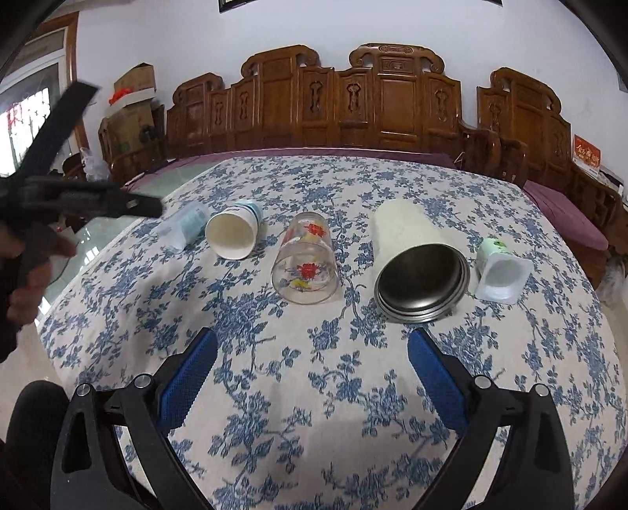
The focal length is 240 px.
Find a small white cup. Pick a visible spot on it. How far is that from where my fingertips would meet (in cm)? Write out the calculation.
Where the fingertips would meet: at (314, 330), depth ≈ 12.9 cm
Small white cup: at (230, 231), depth ≈ 30.6 cm
Forward = object depth − fingertip depth = 30.6 − 12.9 = 17.7 cm
Right of the fingertips ≈ -11.1 cm
Down from the fingertips ≈ -8.0 cm
Total distance = √(forward² + right² + down²) = √(17.7² + (-11.1)² + (-8.0)²) = 22.4 cm
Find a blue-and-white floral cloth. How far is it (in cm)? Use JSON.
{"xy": [313, 411], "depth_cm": 16.6}
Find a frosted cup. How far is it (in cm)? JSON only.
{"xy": [304, 275], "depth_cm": 27.8}
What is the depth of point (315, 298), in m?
0.254
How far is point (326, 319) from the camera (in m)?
0.238
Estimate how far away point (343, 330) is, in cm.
22.5
